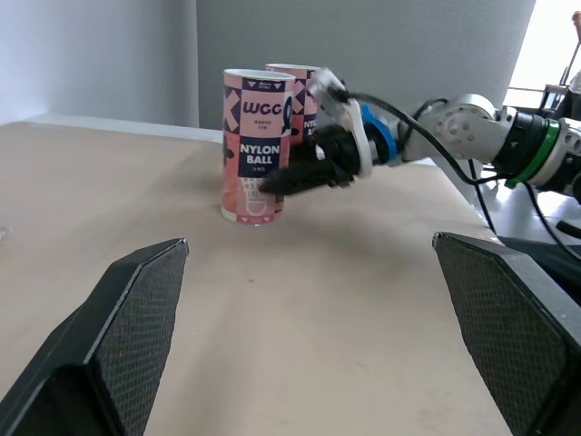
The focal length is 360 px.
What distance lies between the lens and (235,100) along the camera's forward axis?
33.5cm

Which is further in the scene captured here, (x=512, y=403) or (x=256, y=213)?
(x=256, y=213)

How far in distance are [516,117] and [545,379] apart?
36.4 centimetres

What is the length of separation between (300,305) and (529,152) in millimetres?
277

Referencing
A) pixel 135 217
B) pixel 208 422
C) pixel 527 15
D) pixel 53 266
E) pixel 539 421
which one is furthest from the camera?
pixel 527 15

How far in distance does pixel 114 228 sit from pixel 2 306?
0.12 m

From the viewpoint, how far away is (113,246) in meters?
0.32

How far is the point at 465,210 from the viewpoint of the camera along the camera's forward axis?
453mm

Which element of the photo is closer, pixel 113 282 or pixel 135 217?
pixel 113 282

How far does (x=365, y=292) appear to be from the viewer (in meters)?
0.29

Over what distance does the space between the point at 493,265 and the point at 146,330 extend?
0.07m

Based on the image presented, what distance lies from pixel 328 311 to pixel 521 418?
202 mm

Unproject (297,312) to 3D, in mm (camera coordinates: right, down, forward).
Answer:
(4, 69, 260)

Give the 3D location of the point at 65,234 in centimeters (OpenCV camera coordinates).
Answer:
(-21.1, 1.5, 32.8)

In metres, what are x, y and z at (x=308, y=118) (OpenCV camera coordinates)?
(0.020, -0.126, 0.450)

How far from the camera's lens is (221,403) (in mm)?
191

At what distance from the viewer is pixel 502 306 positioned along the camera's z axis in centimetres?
7.2

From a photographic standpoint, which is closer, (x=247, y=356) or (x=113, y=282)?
(x=113, y=282)

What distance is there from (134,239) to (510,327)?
1.063 ft

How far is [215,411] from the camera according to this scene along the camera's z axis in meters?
0.19

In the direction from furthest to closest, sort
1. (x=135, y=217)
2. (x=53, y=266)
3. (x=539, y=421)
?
(x=135, y=217)
(x=53, y=266)
(x=539, y=421)

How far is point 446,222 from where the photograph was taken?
0.42 m

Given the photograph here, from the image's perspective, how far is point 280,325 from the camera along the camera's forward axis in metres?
0.25
